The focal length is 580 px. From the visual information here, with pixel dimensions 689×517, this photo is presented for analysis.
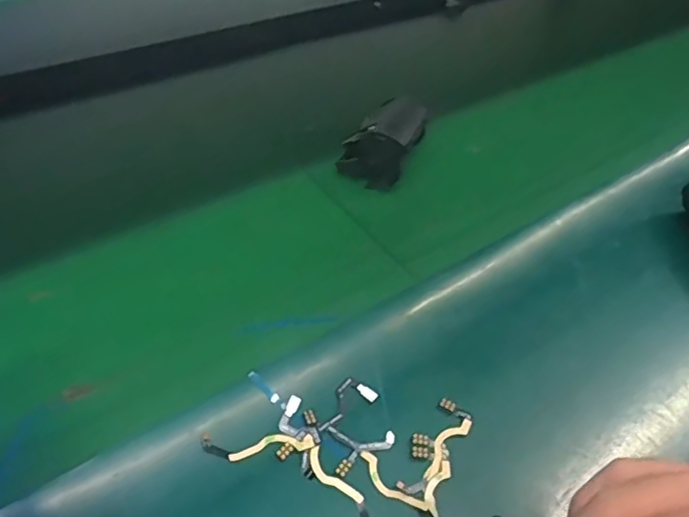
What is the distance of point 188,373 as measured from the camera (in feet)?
0.971

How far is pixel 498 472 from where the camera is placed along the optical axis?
269 mm

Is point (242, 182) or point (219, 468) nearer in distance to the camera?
point (219, 468)

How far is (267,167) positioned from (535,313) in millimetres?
382

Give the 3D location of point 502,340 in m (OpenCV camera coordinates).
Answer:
(0.086, 0.045, 0.318)

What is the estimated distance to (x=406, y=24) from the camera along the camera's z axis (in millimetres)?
645

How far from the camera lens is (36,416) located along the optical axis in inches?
10.89

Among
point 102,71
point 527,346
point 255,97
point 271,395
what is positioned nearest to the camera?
point 271,395

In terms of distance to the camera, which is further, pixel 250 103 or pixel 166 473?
pixel 250 103

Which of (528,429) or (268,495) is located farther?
(528,429)

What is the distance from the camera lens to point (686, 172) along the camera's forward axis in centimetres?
44.0

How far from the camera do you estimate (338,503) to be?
25.2cm

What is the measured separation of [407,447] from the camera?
272 mm

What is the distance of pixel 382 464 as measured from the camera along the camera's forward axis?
265 millimetres

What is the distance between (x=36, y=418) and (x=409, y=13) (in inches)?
21.55

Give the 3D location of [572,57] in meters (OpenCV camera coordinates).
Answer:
(0.436, -0.385, 1.112)

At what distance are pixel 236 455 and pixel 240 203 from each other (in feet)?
0.675

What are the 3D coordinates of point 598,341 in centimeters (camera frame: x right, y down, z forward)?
(14.3, 4.6, 32.6)

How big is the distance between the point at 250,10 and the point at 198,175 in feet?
0.979

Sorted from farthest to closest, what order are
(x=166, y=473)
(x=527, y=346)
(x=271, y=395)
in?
(x=527, y=346) → (x=271, y=395) → (x=166, y=473)

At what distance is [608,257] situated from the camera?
371 millimetres

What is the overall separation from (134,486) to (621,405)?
0.788 feet

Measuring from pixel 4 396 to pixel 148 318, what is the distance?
84mm
